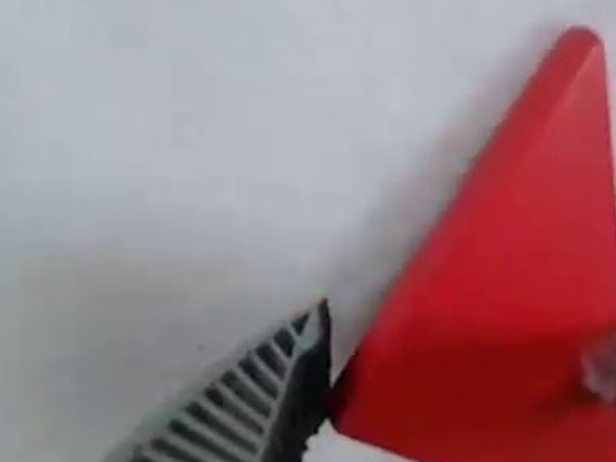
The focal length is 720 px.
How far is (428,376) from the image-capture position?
0.12 meters

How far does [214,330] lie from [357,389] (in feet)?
0.09

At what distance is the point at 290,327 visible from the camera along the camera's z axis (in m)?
0.12

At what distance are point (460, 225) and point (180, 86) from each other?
0.159 ft

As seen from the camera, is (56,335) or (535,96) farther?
(56,335)

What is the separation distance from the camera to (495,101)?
0.11 metres

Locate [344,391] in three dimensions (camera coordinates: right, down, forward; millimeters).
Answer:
(6, 27, 123)

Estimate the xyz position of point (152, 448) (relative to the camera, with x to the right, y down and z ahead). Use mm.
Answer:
(-20, 28, 95)

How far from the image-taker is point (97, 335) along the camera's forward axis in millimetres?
130

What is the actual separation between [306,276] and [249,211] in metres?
0.02

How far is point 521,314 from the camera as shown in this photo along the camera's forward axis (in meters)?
0.12

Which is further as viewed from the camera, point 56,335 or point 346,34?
point 56,335

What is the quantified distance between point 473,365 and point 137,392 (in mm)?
61

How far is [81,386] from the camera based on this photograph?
135 millimetres

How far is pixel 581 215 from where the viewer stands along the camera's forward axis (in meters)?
0.11

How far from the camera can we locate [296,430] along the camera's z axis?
0.345 ft

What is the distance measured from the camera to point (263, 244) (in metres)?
0.12

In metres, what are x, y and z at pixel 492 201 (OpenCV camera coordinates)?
(0.029, -0.005, 0.111)

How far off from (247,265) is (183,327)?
17 mm

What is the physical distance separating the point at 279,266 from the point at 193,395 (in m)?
0.03
